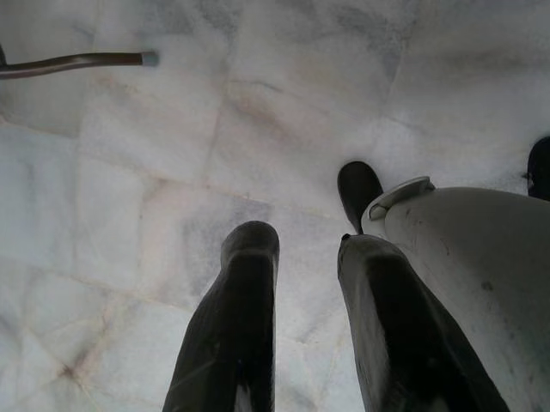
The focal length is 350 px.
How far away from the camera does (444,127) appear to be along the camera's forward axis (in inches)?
23.47

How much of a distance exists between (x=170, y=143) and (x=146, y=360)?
0.474m

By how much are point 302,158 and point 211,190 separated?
187 millimetres

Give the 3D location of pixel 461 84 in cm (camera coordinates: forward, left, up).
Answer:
(58.2, -30.6, 20.5)

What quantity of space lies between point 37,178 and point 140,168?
0.246 m

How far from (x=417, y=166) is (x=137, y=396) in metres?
0.769

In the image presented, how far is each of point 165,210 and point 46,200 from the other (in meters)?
0.276

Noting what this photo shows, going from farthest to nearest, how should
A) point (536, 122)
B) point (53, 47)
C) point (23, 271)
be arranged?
point (23, 271) > point (53, 47) > point (536, 122)

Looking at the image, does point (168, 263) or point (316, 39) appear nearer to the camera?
point (316, 39)

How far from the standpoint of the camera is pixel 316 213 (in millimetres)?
649

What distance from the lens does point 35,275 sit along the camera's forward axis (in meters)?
0.780

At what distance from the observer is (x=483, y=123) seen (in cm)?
58.6

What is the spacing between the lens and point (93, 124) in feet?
2.294

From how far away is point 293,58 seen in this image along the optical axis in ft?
2.026

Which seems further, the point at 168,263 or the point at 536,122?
the point at 168,263

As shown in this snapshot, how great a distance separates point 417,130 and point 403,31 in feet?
0.548

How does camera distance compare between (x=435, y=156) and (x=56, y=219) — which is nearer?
(x=435, y=156)

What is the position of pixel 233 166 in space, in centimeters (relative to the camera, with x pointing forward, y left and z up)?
(66.2, 8.6, 7.5)

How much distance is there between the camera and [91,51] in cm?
68.0

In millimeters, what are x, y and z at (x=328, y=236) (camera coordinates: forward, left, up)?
(651, -93, -56)

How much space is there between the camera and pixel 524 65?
0.564 meters

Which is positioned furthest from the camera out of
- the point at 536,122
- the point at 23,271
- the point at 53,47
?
the point at 23,271

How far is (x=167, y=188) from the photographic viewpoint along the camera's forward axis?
2.265 feet
